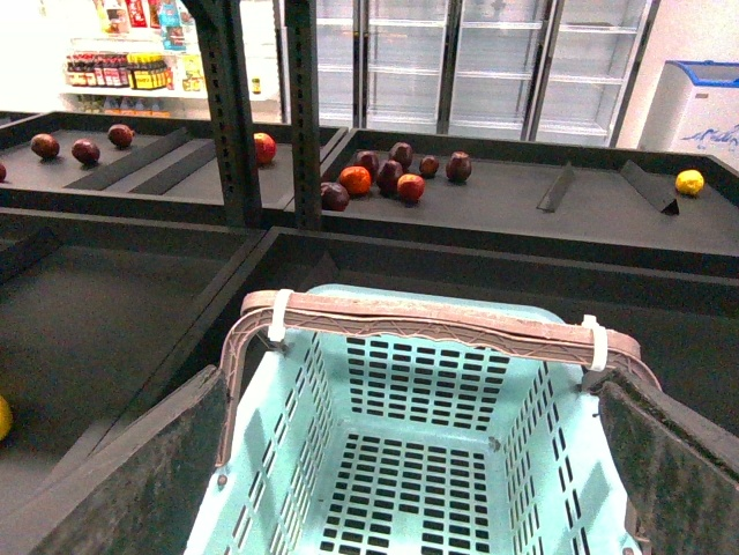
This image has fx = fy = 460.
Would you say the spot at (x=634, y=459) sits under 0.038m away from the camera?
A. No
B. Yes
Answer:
A
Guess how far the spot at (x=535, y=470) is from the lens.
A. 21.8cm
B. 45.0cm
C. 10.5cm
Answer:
B
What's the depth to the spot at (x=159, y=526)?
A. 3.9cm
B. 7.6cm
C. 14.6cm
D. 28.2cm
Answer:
B
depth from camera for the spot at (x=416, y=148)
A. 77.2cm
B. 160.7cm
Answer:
B
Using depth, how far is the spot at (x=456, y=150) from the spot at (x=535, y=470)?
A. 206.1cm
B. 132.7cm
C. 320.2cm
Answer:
B
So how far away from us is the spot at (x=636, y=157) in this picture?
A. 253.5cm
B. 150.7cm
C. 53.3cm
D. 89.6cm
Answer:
B
